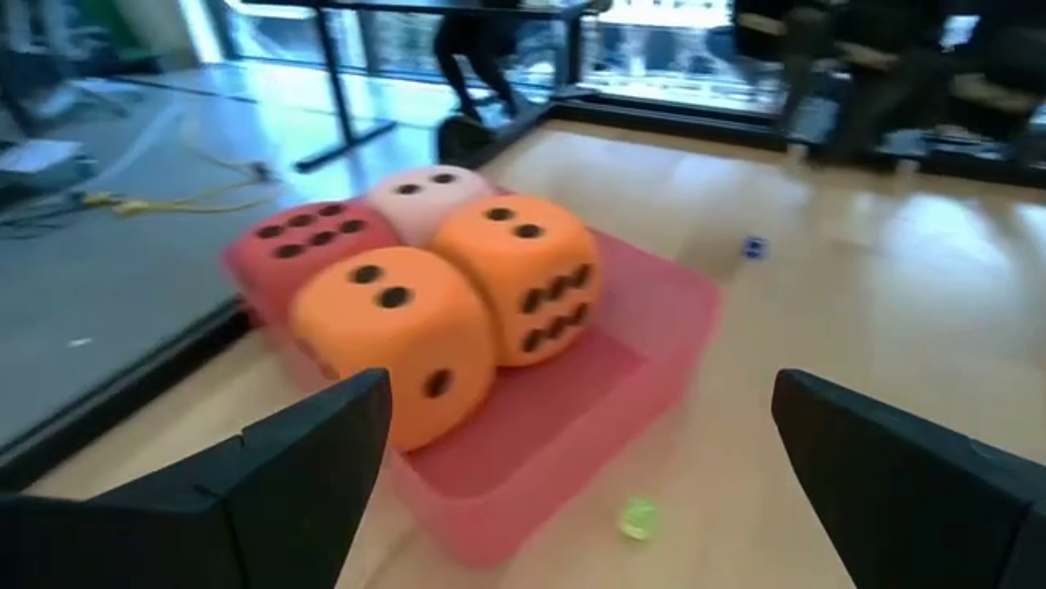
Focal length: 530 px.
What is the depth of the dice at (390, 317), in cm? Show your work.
Real size ≈ 10.6 cm
Opposite edges: (341, 262), (475, 410)
Apparent size = sqrt((475 - 341)^2 + (410 - 262)^2) = 200 px
Depth = focal length * real size / apparent size = 530 * 10.6 / 200 = 28.1 cm
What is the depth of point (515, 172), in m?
0.567
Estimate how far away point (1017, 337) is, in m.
0.342
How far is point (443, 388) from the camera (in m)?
0.269
